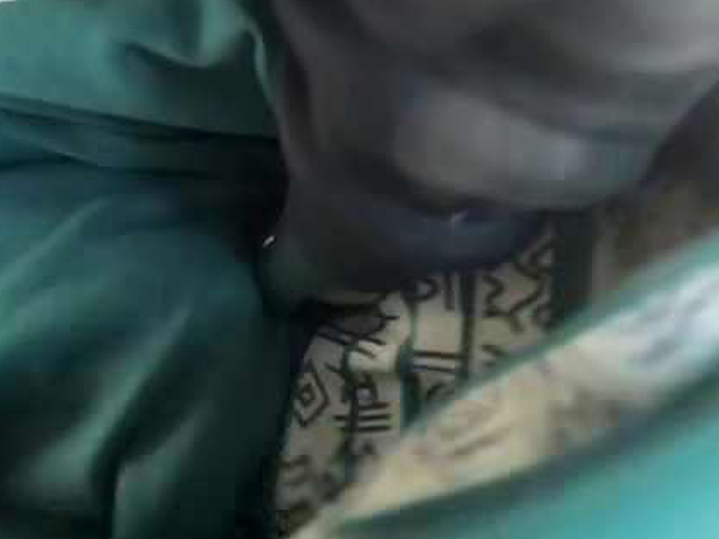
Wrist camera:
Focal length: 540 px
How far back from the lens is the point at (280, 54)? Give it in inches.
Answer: 2.6
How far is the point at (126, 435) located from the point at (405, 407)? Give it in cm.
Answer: 4.5
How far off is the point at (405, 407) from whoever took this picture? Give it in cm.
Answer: 9.1
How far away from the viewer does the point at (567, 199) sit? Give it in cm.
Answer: 8.0
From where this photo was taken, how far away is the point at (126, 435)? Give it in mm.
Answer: 71
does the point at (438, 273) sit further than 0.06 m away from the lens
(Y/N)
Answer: Y
